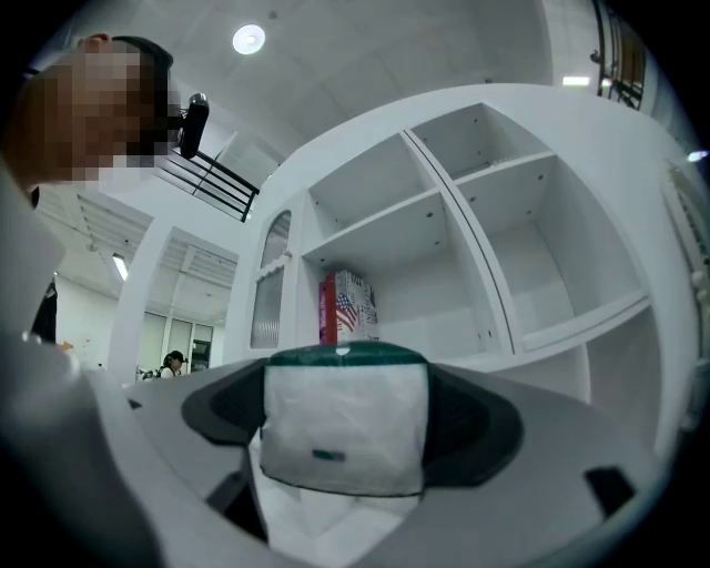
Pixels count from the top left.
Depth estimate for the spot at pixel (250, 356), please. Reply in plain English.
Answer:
The depth of the spot at pixel (250, 356) is 46.4 centimetres.
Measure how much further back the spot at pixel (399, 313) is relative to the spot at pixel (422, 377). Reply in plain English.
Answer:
Along the optical axis, the spot at pixel (399, 313) is offset behind the spot at pixel (422, 377) by 43.8 centimetres.
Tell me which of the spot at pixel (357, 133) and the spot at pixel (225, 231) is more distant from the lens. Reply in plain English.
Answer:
Of the spot at pixel (357, 133) and the spot at pixel (225, 231), the one with the larger depth is the spot at pixel (225, 231).
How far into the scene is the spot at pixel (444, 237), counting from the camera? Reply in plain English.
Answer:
The spot at pixel (444, 237) lies at roughly 42.1 centimetres from the camera.
